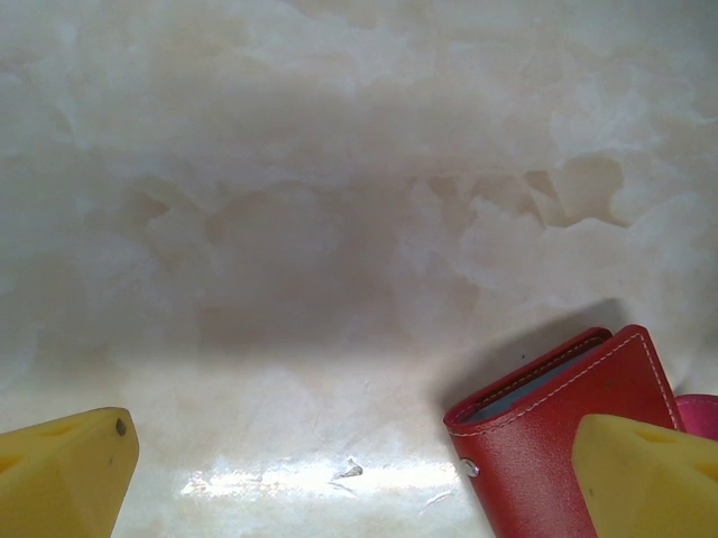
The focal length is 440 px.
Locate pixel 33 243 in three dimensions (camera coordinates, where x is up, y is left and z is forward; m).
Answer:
(0.009, 0.095, 0.130)

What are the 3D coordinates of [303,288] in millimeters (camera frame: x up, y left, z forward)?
(-5, 16, 145)

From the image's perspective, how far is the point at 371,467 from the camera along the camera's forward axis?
0.151 m

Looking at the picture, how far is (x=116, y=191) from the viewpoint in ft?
0.439

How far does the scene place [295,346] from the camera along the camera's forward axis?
145 millimetres

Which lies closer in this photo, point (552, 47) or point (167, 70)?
point (167, 70)

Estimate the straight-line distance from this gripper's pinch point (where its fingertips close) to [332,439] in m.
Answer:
0.059

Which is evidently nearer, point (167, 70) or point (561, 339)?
point (167, 70)

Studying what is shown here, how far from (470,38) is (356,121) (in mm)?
51

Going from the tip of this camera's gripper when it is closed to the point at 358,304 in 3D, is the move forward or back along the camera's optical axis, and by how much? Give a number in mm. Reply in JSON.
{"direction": "forward", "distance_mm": 54}

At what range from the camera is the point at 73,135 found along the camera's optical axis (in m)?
0.131

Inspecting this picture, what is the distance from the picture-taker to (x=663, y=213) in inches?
6.58

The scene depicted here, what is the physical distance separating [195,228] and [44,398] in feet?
0.225

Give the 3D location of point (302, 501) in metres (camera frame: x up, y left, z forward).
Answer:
(-0.077, 0.016, 0.147)

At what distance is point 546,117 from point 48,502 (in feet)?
0.570

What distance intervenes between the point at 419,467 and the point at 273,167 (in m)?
0.114

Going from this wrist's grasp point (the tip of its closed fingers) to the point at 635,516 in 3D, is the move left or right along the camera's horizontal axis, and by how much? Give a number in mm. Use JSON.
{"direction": "right", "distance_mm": 49}

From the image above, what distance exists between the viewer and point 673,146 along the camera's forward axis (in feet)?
0.548

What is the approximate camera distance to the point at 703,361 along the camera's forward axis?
0.172m

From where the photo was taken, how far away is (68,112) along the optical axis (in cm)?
13.1

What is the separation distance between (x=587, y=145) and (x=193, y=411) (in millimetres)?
166

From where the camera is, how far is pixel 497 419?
138 millimetres

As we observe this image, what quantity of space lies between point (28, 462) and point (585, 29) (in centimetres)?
20.1

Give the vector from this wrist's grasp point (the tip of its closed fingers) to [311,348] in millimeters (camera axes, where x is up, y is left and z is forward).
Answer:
(9, 14, 52)
